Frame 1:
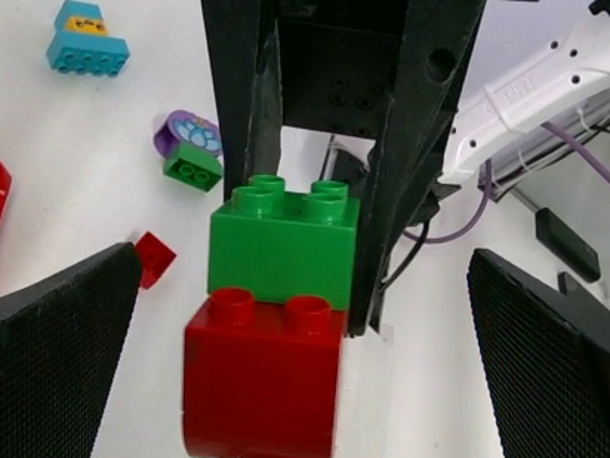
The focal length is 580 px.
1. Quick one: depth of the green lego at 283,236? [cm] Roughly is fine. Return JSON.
{"value_cm": 13}
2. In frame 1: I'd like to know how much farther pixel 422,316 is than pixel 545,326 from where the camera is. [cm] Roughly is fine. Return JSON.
{"value_cm": 59}
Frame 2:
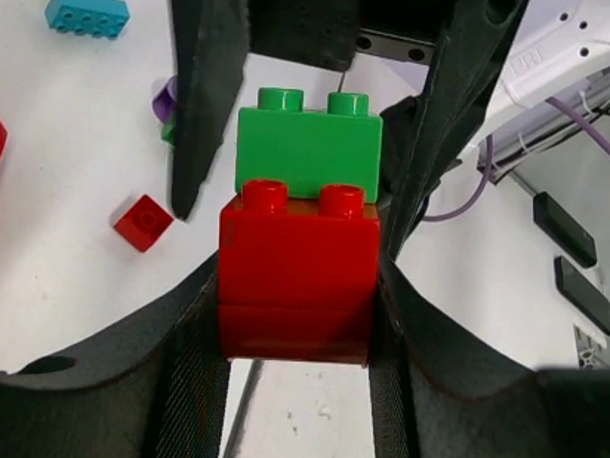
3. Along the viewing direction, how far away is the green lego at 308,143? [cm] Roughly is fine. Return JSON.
{"value_cm": 12}
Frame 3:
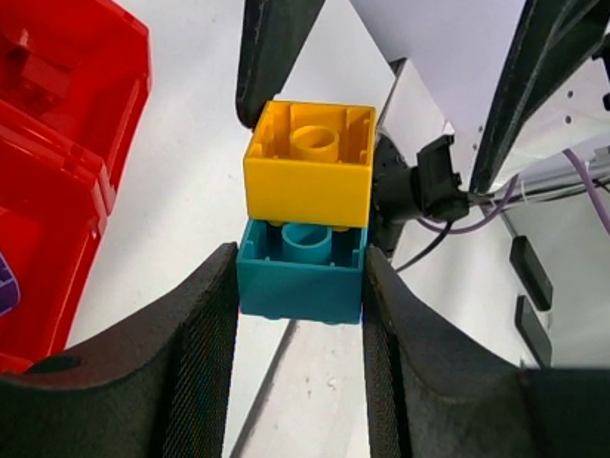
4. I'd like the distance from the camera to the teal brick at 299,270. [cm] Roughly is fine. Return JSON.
{"value_cm": 14}
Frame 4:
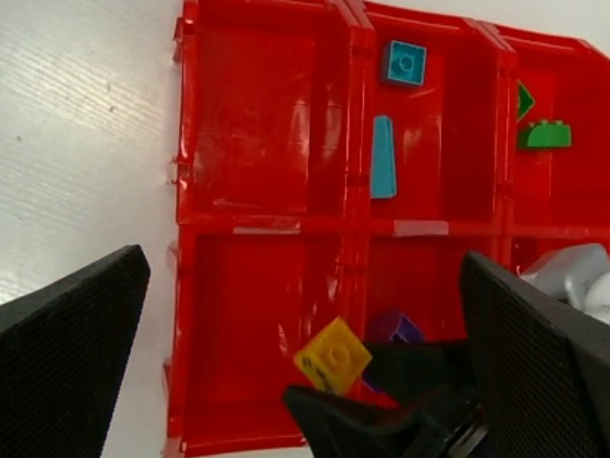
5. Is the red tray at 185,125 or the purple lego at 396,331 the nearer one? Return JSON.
{"value": "red tray"}
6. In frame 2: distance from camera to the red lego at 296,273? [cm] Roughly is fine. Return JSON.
{"value_cm": 11}
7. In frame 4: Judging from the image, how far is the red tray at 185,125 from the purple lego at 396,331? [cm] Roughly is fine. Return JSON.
{"value_cm": 23}
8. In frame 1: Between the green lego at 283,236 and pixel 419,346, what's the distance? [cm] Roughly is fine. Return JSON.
{"value_cm": 56}
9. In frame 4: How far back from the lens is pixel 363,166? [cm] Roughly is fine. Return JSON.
{"value_cm": 40}
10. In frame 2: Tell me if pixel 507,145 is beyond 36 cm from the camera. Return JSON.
{"value": true}
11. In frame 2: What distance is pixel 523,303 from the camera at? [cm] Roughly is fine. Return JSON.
{"value_cm": 82}
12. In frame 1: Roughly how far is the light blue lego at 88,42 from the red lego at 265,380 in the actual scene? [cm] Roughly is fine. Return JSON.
{"value_cm": 48}
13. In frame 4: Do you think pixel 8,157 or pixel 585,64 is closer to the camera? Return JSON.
{"value": "pixel 8,157"}
